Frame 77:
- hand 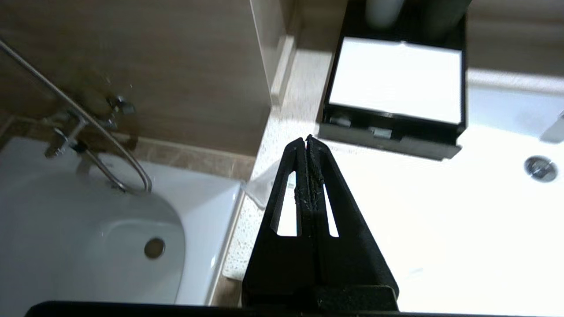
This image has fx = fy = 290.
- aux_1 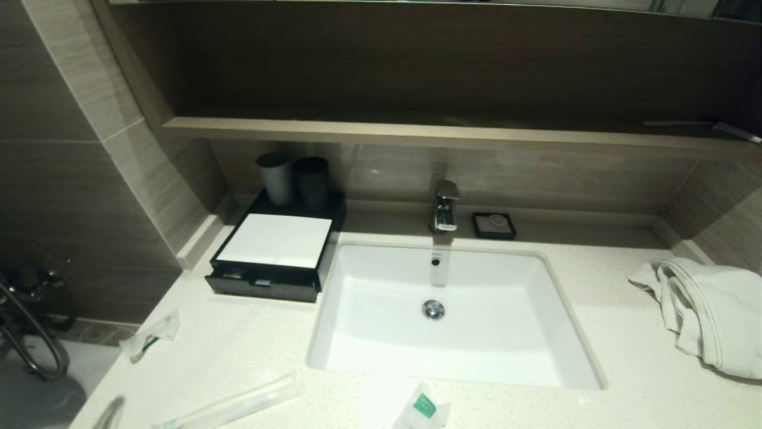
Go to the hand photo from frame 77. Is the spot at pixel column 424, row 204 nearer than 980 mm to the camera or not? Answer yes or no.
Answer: Yes.
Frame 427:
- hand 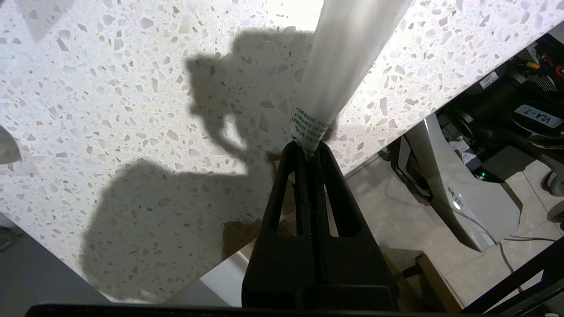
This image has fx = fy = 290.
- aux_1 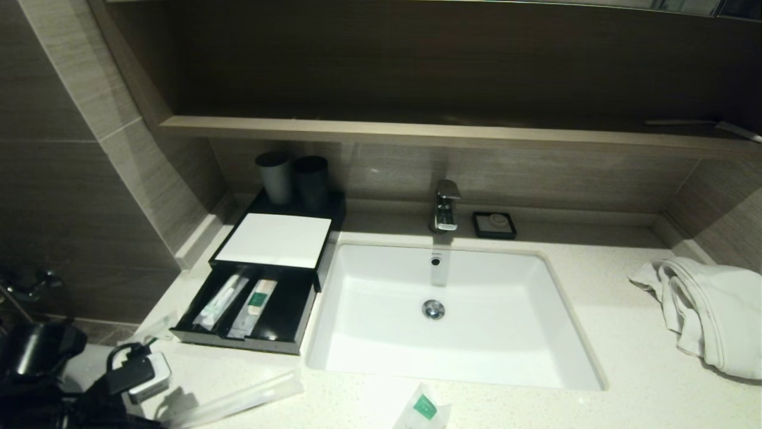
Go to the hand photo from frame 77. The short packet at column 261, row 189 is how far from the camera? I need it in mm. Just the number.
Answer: 461
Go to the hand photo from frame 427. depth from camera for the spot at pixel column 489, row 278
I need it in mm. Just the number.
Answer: 1182
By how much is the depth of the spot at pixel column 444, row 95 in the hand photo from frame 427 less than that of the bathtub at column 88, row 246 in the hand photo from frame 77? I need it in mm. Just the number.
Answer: 943
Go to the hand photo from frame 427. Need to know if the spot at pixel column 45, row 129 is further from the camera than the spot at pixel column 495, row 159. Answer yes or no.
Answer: No.
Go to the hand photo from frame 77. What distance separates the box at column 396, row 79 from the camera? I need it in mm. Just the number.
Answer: 463
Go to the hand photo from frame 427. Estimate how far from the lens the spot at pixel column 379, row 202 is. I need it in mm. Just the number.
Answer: 1085
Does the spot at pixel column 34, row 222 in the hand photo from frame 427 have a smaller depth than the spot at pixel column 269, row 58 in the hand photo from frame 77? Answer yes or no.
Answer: Yes.
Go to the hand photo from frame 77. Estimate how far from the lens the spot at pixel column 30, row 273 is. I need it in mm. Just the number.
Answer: 882
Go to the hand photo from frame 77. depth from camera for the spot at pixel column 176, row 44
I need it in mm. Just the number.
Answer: 440
